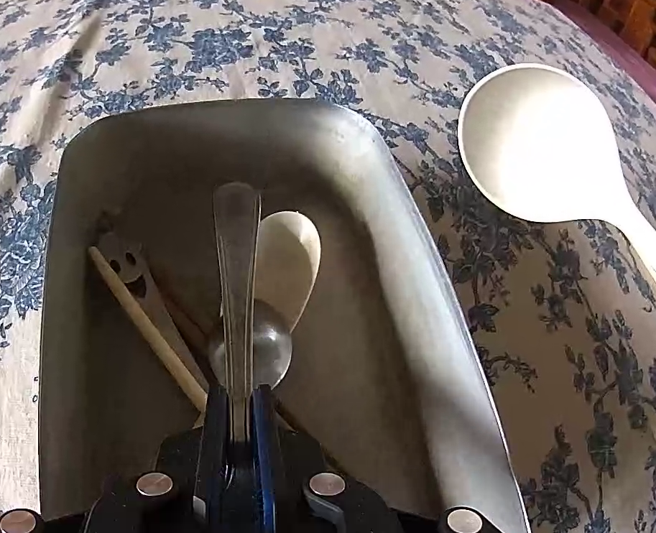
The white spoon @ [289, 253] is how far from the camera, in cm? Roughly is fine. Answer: about 17 cm
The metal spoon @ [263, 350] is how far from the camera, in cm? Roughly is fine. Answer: about 15 cm
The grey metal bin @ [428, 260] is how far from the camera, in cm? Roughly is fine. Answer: about 14 cm
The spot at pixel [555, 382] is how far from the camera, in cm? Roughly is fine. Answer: about 19 cm
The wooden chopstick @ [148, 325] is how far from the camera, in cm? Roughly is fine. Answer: about 15 cm
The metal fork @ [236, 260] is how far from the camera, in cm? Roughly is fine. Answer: about 15 cm
